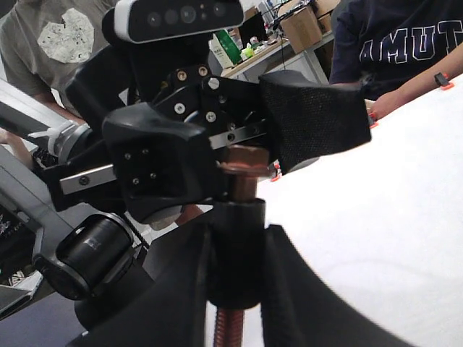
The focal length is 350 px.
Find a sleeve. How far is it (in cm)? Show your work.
Location: (346, 70)
Edge pixels: (334, 45), (359, 45)
Apparent span = 359 − 334 = 25 px
Real span ≈ 7.3 cm
Depth = focal length × real span ÷ apparent span = 350 × 7.3 ÷ 25 = 102.2 cm
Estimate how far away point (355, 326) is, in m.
0.065
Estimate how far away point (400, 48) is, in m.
0.940
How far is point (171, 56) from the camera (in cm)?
20.9
